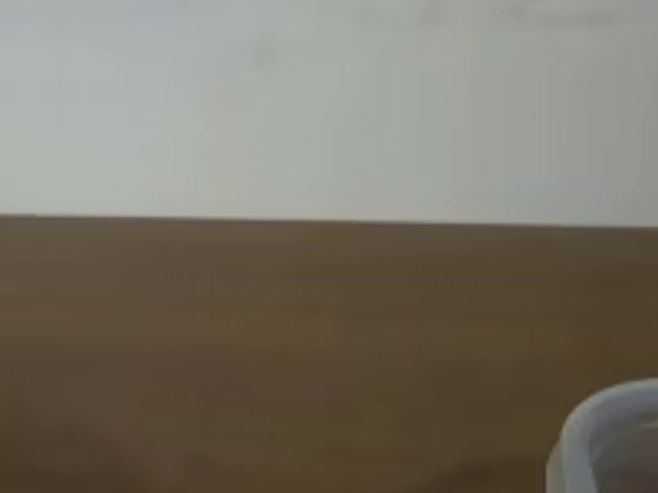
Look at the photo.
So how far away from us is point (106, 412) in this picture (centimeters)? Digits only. 44.3
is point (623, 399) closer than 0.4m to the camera yes
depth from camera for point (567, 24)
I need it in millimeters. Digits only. 585
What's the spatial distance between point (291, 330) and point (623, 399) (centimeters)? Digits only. 21.6
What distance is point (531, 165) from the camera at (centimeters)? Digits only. 61.7
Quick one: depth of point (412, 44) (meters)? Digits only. 0.591
